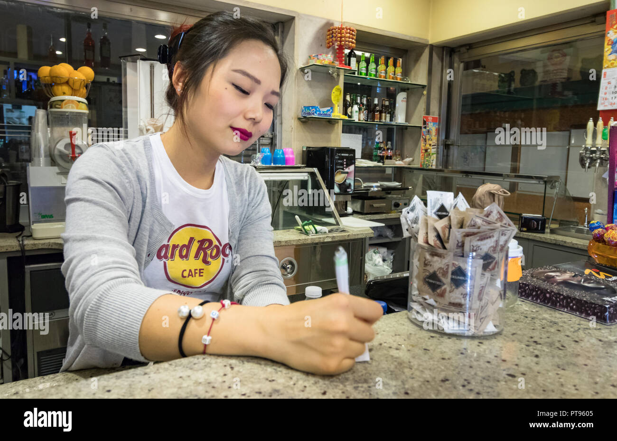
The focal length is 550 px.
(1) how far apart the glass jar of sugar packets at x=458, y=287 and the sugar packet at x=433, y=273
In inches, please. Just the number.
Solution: 1.4
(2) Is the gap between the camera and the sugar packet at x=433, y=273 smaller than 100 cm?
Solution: yes
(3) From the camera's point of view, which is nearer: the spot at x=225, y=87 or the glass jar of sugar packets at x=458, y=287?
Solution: glass jar of sugar packets at x=458, y=287
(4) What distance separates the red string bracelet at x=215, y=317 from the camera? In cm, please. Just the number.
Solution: 61.7
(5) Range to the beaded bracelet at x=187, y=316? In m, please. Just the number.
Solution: 0.617
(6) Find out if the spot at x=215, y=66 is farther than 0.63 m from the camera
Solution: yes
